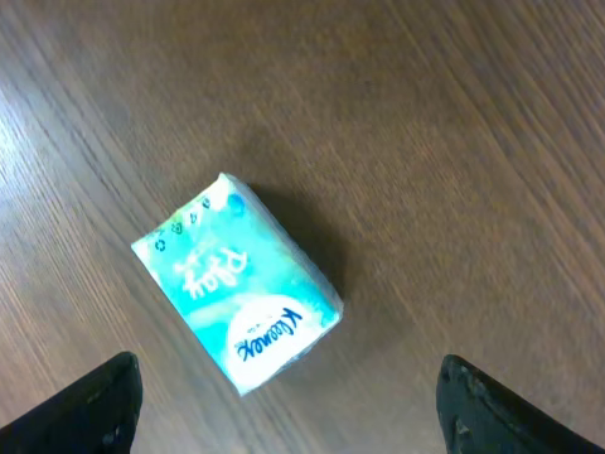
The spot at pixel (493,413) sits 71 millimeters from the camera.
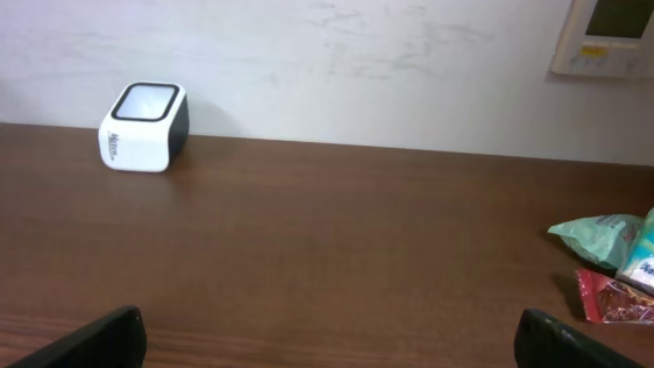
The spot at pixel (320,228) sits 420 millimeters from the camera.
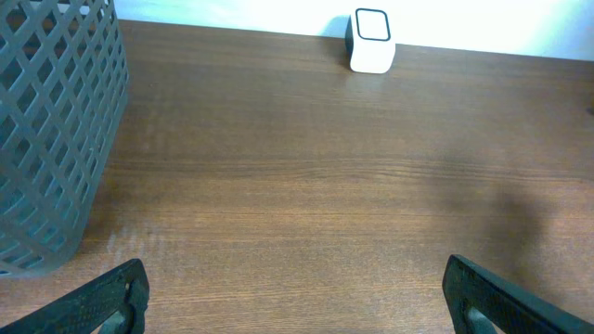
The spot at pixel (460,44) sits 775 millimeters from the camera.
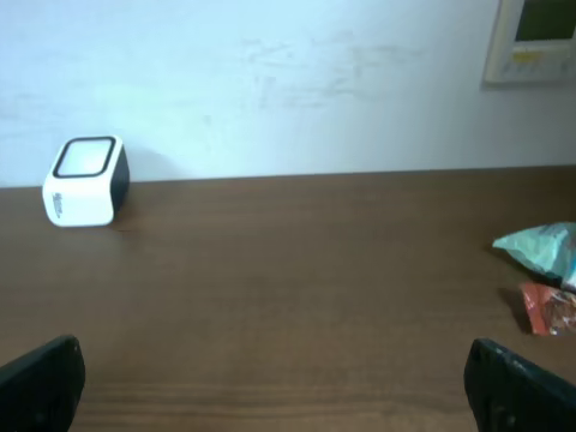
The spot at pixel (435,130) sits 629 millimeters from the camera.
